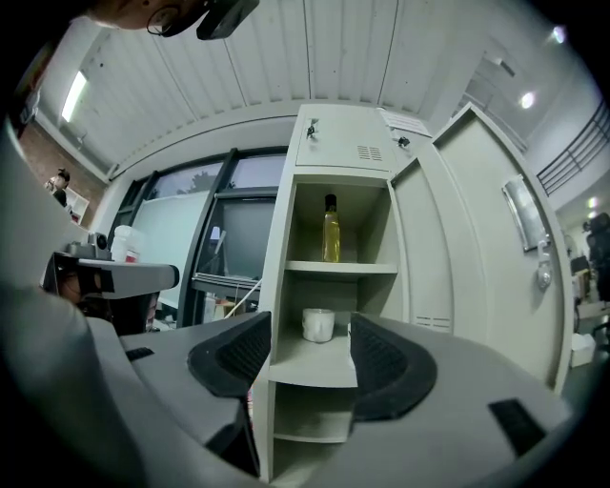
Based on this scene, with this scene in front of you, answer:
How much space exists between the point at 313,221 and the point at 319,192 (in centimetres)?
19.8

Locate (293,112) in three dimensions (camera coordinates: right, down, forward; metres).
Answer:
(-0.140, -1.368, 1.215)

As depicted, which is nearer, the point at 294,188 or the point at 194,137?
the point at 294,188

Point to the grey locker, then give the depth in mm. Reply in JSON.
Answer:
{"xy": [335, 152], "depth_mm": 369}

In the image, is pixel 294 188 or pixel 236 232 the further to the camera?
pixel 236 232

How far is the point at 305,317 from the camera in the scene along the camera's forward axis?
0.400 m

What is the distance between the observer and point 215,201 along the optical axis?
1245mm

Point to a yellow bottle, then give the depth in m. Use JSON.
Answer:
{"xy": [331, 233], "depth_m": 0.363}

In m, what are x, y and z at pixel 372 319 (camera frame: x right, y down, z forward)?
(0.039, 0.046, 0.074)

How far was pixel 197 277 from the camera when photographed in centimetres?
100.5

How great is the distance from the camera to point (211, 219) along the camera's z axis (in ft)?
3.943

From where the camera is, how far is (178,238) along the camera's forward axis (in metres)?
1.252

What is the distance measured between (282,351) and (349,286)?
441 mm

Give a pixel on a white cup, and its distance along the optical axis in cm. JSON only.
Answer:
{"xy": [318, 324], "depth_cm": 36.6}

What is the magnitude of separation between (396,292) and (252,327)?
0.342m

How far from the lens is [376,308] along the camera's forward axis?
39.4 centimetres

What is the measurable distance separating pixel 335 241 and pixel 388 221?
0.547 ft

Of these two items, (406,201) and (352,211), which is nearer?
(406,201)

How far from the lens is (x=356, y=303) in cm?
60.8

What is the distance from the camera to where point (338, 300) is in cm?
62.3
